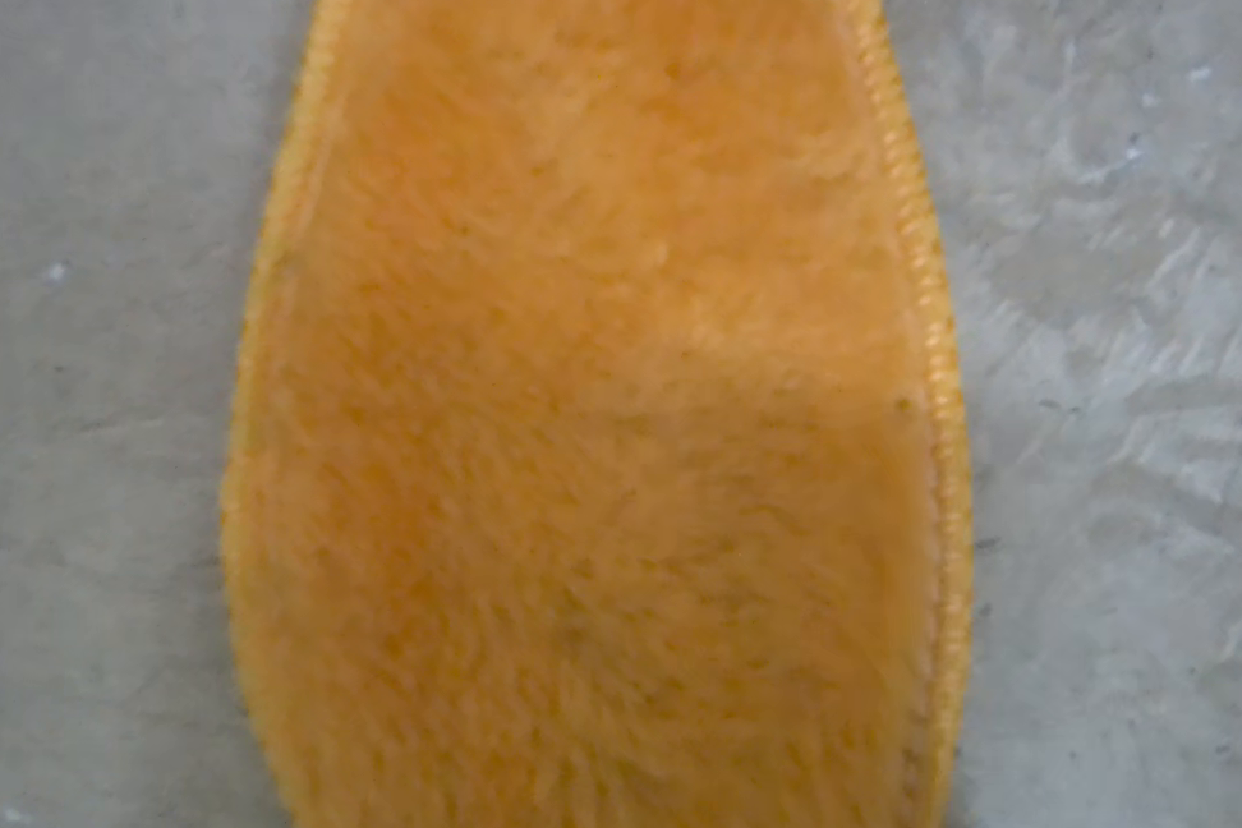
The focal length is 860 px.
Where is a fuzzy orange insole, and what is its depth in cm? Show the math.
Position in the image: (598, 500)
Edges: (225, 555), (969, 555)
Size in pixels = 969 - 225 = 744 px
Physical size ~ 8.0 cm
Depth = focal length * physical size / size in pixels = 860 * 8.0 / 744 = 9.2 cm
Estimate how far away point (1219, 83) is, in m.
0.100
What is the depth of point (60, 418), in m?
0.092
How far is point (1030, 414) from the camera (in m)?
0.101
